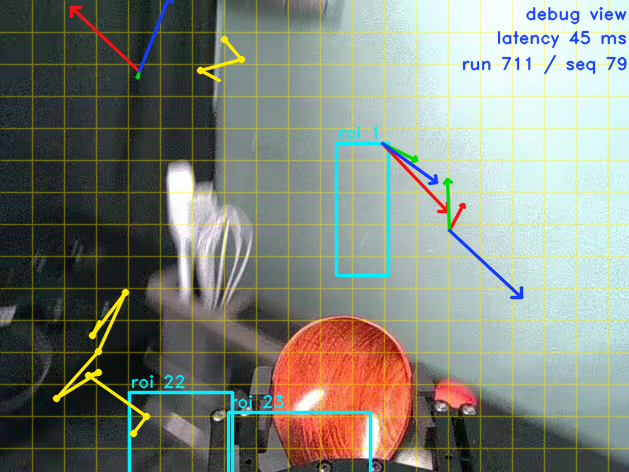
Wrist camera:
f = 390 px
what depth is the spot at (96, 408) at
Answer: roughly 40.5 centimetres
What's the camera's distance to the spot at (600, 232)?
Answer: roughly 66.3 centimetres
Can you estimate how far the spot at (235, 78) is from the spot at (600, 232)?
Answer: roughly 80.4 centimetres
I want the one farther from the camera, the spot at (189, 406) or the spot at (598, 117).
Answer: the spot at (598, 117)
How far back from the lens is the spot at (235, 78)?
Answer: roughly 89.7 centimetres
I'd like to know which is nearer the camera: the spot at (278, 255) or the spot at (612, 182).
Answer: the spot at (612, 182)
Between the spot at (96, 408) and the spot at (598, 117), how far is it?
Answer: roughly 81.3 centimetres
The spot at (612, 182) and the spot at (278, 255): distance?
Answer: roughly 69.6 centimetres
